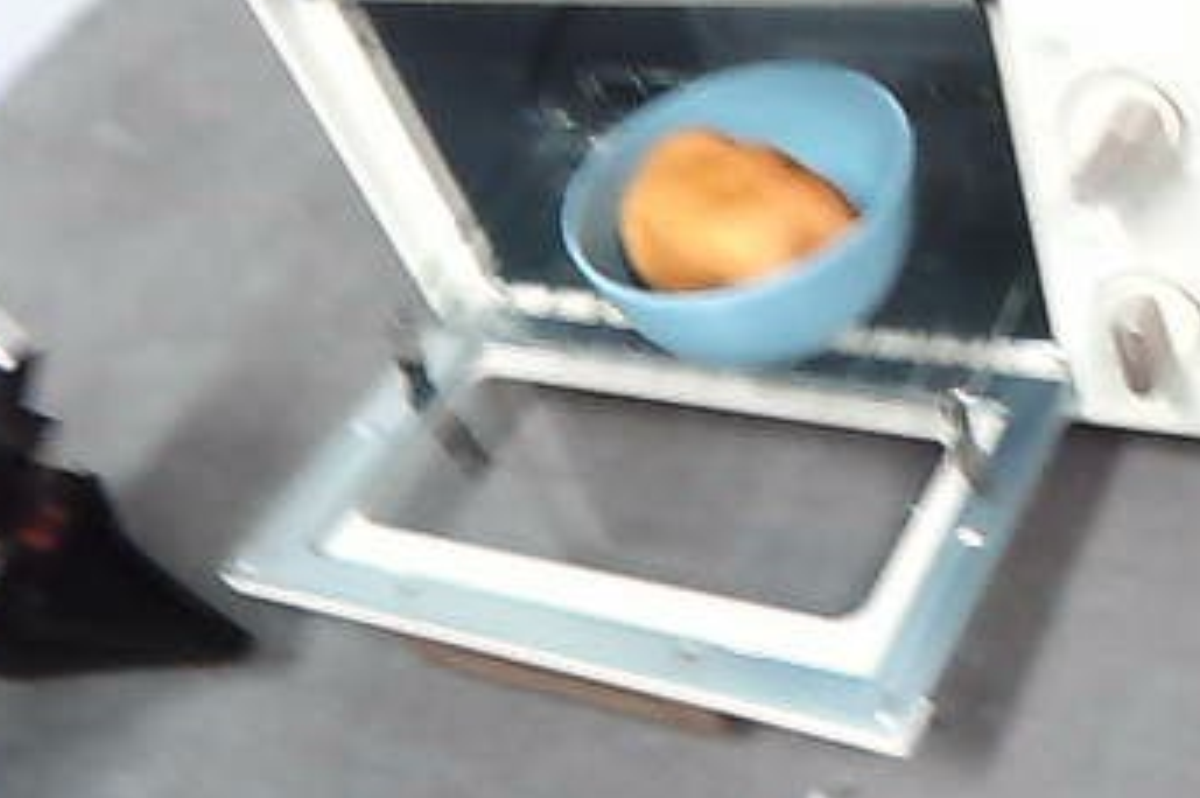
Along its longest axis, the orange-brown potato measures 3.1 in.
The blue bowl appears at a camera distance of 21.2 in.
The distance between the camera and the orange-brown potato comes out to 20.1 in.
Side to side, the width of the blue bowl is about 4.4 in.
